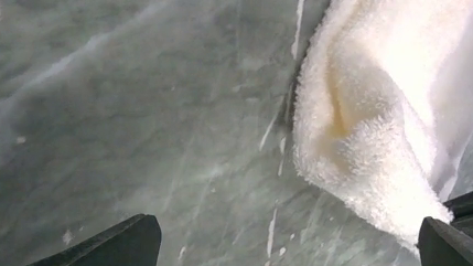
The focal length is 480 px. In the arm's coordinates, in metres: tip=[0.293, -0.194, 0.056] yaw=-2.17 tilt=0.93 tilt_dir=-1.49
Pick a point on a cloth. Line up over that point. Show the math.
Cloth: pixel (426, 17)
Spot straight below the gripper: (194, 180)
Gap right in the picture: about 0.118 m
Gap up in the picture: about 0.058 m
Picture right, in the arm's axes = (cos(yaw), sin(yaw)) = (cos(-2.17), sin(-2.17)) = (-0.564, -0.826)
Picture up, in the arm's axes = (-sin(yaw), cos(yaw)) = (0.826, -0.564)
Move = gap right * picture right + gap up * picture up = 0.118 * (-0.564, -0.826) + 0.058 * (0.826, -0.564) = (-0.019, -0.130) m
Target = tip + move = (0.293, -0.194) + (-0.019, -0.130) = (0.274, -0.324) m
Distance to move = sqrt((-0.019)^2 + (-0.130)^2) = 0.131 m
Lined up already (within 0.02 m)? 0.131 >= 0.02, so no
